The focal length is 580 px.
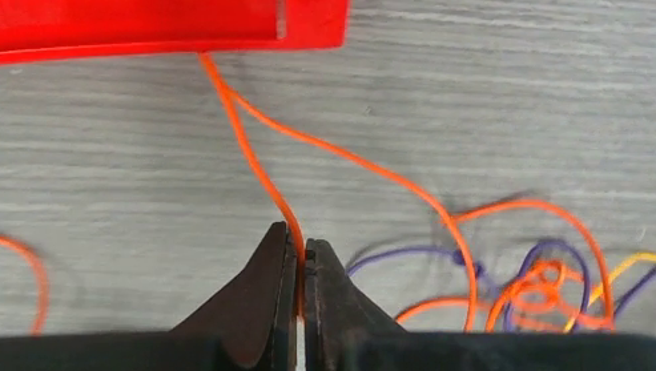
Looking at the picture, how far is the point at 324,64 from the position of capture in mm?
172

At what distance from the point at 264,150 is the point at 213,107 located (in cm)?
2.0

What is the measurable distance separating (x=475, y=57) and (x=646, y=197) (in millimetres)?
77

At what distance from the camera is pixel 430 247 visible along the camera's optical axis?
0.634 feet

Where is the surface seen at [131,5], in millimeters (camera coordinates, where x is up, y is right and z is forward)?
(40, -43, 125)

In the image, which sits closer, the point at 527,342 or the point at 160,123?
the point at 527,342

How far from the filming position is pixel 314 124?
0.178m

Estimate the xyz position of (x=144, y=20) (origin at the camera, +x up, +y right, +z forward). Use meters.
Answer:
(0.038, -0.042, 0.129)

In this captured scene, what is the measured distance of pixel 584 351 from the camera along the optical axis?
0.035 m

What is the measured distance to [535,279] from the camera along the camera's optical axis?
0.654 ft

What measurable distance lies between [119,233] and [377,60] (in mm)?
99

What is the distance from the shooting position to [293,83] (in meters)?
0.173

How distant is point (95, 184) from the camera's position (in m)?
0.179

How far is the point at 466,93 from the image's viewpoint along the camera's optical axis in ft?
0.584

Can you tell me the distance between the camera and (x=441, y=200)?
18.8cm

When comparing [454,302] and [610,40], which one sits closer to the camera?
[610,40]

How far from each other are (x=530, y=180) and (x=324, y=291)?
0.111 m

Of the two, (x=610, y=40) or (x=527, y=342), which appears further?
(x=610, y=40)

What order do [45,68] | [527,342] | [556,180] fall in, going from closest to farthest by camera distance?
[527,342] → [45,68] → [556,180]

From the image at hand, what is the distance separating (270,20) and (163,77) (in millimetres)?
52

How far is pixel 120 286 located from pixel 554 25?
16.1 centimetres

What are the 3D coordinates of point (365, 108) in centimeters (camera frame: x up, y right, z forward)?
(2.4, 1.1, 17.7)

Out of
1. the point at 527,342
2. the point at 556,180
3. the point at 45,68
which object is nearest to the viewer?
the point at 527,342
